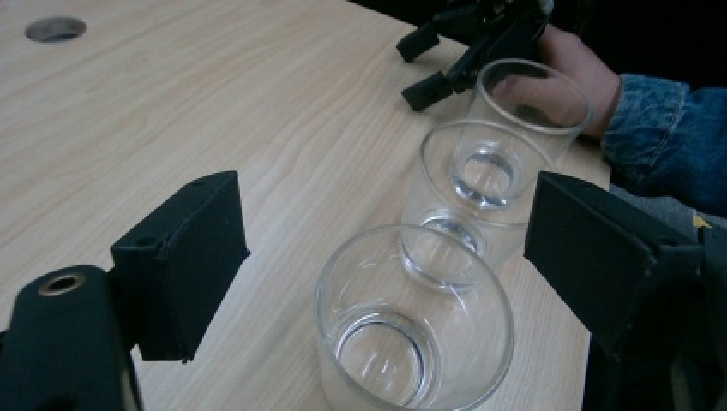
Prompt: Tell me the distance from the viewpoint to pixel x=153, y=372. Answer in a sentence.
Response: Pixel x=153, y=372 lies at roughly 187 millimeters from the camera.

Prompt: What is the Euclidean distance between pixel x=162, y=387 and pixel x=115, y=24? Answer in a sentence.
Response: Measured point to point, pixel x=162, y=387 and pixel x=115, y=24 are 365 millimeters apart.

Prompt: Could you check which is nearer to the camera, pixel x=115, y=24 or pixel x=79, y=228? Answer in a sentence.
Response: Comparing pixel x=115, y=24 and pixel x=79, y=228, the smaller distance from the camera belongs to pixel x=79, y=228.

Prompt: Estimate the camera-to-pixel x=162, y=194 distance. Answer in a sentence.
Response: Along the camera's viewing axis, pixel x=162, y=194 is 254 millimeters out.

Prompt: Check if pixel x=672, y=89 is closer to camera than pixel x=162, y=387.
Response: no

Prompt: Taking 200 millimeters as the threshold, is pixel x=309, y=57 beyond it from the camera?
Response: yes

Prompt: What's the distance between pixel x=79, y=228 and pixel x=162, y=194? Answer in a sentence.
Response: The direct distance between pixel x=79, y=228 and pixel x=162, y=194 works out to 51 millimeters.

